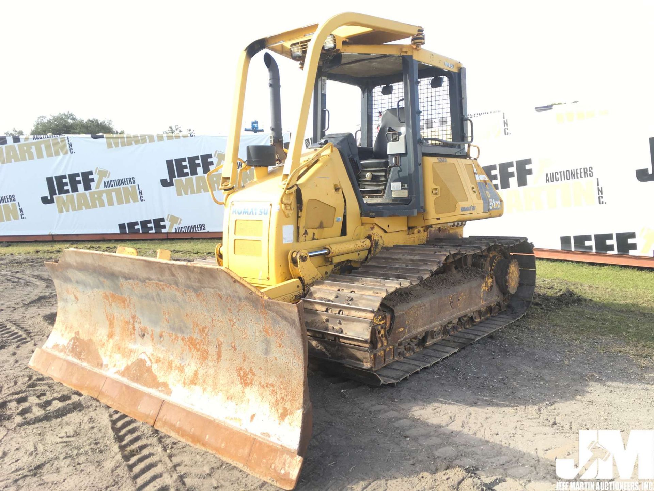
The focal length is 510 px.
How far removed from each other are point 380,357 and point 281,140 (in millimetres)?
2428

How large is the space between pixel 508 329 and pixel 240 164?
12.2 ft

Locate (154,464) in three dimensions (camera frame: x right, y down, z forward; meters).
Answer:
(-1.11, 1.41, 3.30)

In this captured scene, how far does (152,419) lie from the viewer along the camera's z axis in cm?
380

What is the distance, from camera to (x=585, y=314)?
6766mm

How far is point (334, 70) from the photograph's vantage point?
5980mm

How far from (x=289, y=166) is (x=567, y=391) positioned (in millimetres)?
3028

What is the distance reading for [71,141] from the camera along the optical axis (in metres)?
15.3

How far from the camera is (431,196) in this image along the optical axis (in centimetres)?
557

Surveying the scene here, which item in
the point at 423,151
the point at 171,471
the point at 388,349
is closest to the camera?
the point at 171,471

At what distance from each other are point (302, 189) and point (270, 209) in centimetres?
36

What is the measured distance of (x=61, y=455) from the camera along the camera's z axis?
3441mm

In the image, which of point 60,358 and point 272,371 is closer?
point 272,371

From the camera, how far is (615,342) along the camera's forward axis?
561 cm

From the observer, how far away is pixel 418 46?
17.3 ft

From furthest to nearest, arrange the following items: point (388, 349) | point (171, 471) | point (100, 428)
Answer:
point (388, 349)
point (100, 428)
point (171, 471)

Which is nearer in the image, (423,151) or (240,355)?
(240,355)

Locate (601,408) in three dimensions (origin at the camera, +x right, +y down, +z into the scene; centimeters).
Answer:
(214, 127, 399)

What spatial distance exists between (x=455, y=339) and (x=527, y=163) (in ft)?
23.5

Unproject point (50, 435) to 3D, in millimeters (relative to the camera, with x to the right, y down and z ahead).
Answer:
(-2004, 1378, 3717)

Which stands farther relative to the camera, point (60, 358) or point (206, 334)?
point (60, 358)

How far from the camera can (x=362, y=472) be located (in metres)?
3.14

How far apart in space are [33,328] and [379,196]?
461cm
